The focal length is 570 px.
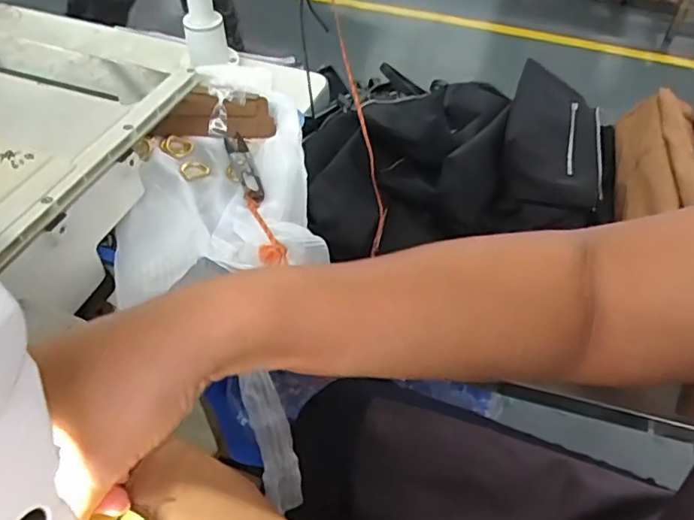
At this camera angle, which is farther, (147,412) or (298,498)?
(298,498)

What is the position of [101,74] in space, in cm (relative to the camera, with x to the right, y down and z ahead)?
(-24.6, -18.6, 57.1)

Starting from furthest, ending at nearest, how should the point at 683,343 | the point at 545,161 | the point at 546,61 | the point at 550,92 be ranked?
the point at 546,61
the point at 550,92
the point at 545,161
the point at 683,343

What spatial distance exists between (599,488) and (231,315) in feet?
1.213

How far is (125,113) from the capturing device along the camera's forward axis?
50.9 cm

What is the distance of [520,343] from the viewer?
11.86 inches

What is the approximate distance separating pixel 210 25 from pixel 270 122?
0.677 ft

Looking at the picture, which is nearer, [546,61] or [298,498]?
[298,498]

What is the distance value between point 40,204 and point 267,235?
18.4 cm

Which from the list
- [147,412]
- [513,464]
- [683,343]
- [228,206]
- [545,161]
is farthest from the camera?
[545,161]

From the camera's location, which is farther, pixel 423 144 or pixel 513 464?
pixel 423 144

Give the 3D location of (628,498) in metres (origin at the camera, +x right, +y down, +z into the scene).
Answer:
(0.220, 0.187, 0.447)

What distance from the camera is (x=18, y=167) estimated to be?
0.447 metres

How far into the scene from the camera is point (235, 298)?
9.96 inches

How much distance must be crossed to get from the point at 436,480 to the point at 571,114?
0.499 m

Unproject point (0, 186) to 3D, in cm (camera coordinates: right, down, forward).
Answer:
(-26.1, -5.5, 42.9)

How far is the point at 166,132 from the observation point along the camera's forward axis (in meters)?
0.616

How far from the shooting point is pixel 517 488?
0.475 m

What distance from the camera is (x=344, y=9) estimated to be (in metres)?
2.480

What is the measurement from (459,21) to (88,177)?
2319mm

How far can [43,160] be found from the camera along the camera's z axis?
0.455m

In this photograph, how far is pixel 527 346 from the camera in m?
0.304

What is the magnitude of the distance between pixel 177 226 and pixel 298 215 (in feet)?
0.396
